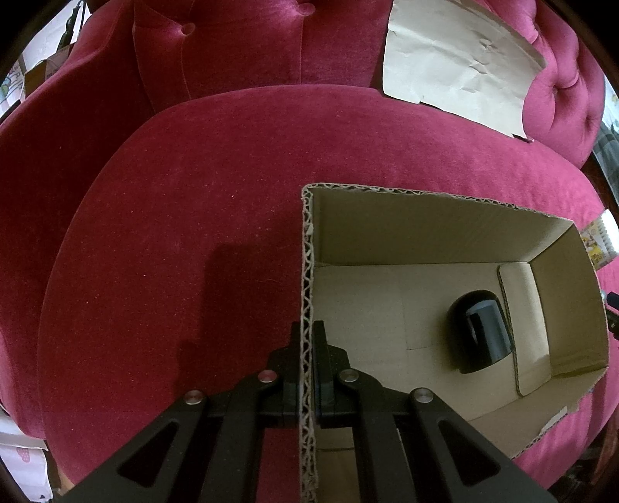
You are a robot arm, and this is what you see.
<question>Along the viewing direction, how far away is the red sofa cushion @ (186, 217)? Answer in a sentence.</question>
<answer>Measured from the camera, the red sofa cushion @ (186, 217) is 16.4 centimetres away.</answer>
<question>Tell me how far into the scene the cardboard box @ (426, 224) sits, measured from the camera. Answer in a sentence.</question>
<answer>The cardboard box @ (426, 224) sits 10.7 centimetres from the camera.</answer>
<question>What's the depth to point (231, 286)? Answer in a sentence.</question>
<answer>Point (231, 286) sits 13.9 centimetres from the camera.</answer>
